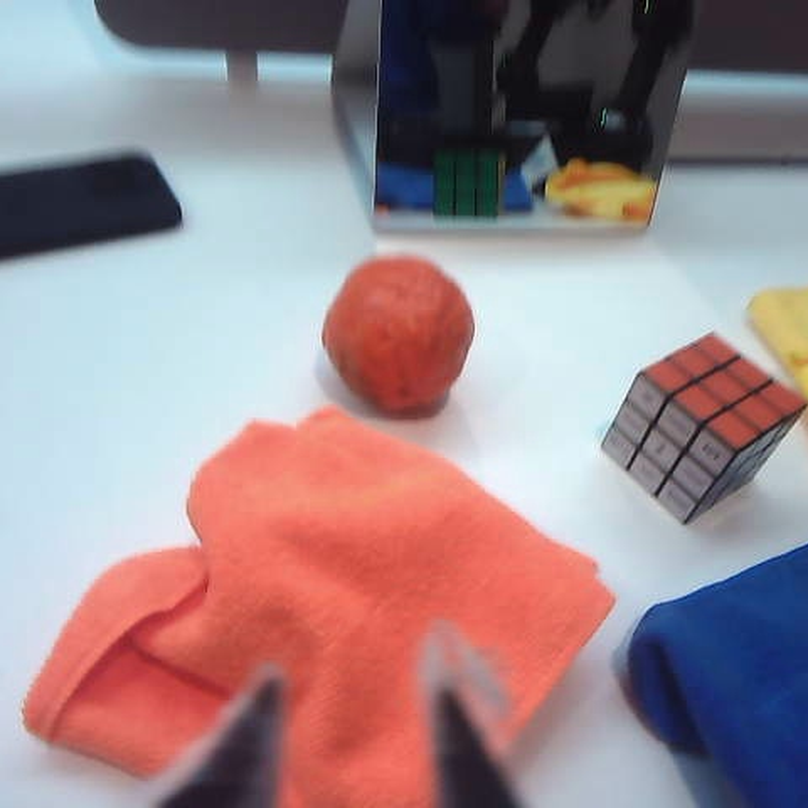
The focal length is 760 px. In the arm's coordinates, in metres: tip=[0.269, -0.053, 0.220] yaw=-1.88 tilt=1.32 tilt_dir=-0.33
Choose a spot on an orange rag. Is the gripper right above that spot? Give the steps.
Orange rag: pixel (334, 590)
Spot straight below the gripper: below the picture
Error right in the picture: about -0.012 m
Error up in the picture: about 0.103 m
Picture right, in the arm's axes = (cos(yaw), sin(yaw)) = (cos(-1.88), sin(-1.88)) = (-0.304, -0.953)
Picture up, in the arm's axes = (-sin(yaw), cos(yaw)) = (0.953, -0.304)
Move = error right * picture right + error up * picture up = -0.012 * (-0.304, -0.953) + 0.103 * (0.953, -0.304) = (0.102, -0.020) m
Goal = tip + move = (0.269, -0.053) + (0.102, -0.020) = (0.371, -0.073) m
Length of the move = sqrt(0.102^2 + (-0.020)^2) = 0.104 m
Lined up (within 0.02 m)? 0.104 >= 0.02, so no
